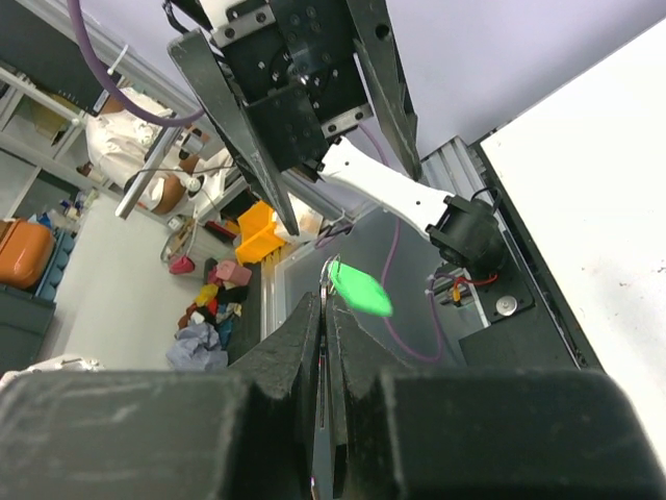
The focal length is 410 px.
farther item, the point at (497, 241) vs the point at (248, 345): the point at (248, 345)
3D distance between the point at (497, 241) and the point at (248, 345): 193 centimeters
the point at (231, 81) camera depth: 24 centimeters
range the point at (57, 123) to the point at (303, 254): 228 centimeters
